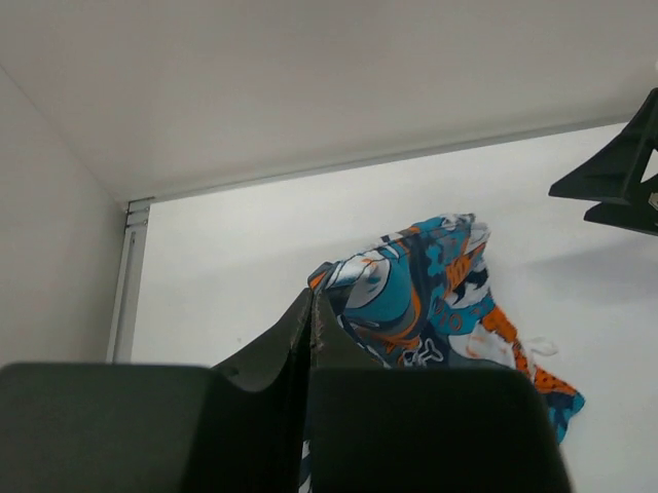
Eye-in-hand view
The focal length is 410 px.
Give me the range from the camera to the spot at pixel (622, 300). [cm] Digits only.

53.3

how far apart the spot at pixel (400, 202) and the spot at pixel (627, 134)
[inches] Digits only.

13.5

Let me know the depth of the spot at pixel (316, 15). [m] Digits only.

0.491

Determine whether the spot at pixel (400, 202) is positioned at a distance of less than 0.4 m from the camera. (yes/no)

No.

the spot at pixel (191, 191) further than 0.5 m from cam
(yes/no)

Yes.

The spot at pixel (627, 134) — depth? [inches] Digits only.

13.9

